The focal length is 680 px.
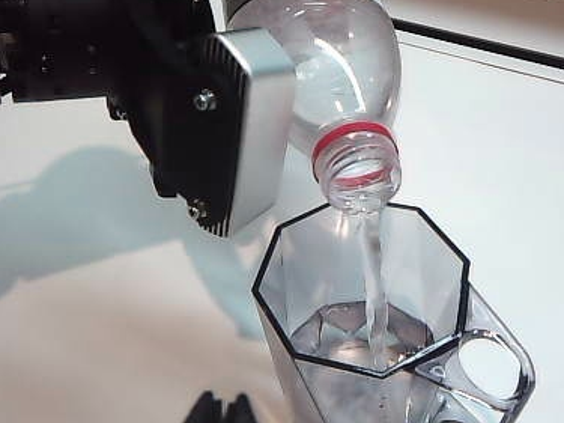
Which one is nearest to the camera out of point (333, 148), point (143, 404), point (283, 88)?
point (283, 88)

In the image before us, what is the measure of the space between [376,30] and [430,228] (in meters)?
0.082

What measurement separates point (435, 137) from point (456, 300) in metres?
0.215

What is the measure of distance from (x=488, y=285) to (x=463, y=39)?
229mm

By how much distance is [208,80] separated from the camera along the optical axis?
0.199m

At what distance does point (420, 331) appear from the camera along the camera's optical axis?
0.320 metres

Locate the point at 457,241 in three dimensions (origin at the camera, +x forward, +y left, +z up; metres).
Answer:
(0.393, -0.101, -0.017)

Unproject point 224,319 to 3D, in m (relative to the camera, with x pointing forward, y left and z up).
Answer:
(0.371, 0.030, -0.057)

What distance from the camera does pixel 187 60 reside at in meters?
0.205

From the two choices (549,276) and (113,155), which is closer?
(549,276)

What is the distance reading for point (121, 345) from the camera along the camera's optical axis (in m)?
0.366

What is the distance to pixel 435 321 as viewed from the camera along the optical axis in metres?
0.292

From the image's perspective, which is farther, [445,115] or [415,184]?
[445,115]

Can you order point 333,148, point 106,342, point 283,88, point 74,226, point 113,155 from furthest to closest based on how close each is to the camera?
point 113,155 > point 74,226 > point 106,342 > point 333,148 > point 283,88

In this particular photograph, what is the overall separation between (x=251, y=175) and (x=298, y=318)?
12.1 centimetres

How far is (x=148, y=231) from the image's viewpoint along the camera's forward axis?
417 millimetres

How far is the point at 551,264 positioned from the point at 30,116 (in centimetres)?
36.6

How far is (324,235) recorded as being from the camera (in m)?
0.288

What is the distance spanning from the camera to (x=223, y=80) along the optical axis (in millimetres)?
197

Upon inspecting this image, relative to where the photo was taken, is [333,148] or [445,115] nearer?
[333,148]

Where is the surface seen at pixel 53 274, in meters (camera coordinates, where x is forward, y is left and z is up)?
(0.400, 0.131, -0.036)

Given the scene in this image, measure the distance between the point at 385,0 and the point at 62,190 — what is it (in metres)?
0.304

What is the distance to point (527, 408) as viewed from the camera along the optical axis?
327mm
